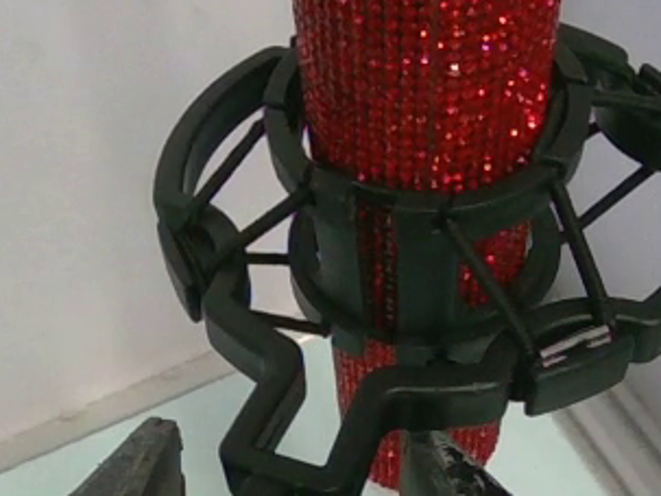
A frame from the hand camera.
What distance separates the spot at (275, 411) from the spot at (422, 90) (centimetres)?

4.8 centimetres

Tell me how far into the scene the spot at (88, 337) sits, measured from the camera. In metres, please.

0.550 metres

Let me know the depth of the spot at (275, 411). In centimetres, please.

12.8 centimetres

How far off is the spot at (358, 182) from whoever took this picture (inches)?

5.7 inches

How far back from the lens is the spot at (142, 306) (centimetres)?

55.2 centimetres

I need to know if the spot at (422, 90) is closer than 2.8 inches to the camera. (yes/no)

no

